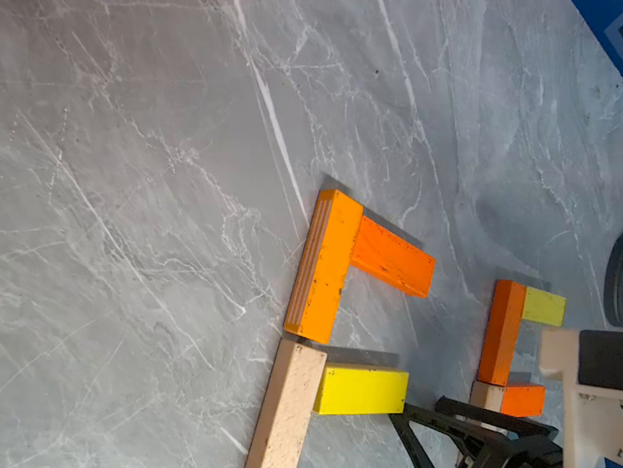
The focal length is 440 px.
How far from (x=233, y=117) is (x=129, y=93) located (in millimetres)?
60

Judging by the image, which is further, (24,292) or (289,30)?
(289,30)

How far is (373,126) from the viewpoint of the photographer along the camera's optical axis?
0.33 m

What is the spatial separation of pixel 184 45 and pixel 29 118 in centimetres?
8.6

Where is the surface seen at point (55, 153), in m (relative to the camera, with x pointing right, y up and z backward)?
(-0.113, 0.034, -0.179)

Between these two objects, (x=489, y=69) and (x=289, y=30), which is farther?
(x=489, y=69)

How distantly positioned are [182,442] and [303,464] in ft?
0.33

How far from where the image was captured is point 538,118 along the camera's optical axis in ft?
1.62

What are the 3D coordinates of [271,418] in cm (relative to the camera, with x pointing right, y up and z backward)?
(-2.5, -10.3, -25.3)

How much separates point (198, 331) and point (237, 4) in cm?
16.6

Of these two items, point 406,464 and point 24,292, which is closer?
point 24,292

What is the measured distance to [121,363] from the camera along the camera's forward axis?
19.9cm

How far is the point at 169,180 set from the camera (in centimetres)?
21.8

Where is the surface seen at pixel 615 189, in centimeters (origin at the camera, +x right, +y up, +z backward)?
(35.9, 4.4, -64.7)

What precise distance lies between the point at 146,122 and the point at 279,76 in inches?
3.55

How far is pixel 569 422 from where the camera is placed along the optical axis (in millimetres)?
291

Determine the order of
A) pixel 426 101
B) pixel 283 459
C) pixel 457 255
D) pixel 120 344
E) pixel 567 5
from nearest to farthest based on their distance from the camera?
pixel 120 344 → pixel 283 459 → pixel 426 101 → pixel 457 255 → pixel 567 5

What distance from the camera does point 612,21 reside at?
1.903 ft

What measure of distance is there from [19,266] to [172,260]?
2.91 inches

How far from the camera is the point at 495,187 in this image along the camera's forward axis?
0.44m

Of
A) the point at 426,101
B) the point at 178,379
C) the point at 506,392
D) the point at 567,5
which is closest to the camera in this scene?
the point at 178,379

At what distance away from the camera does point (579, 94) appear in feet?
1.82

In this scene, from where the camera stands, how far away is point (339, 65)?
0.991ft
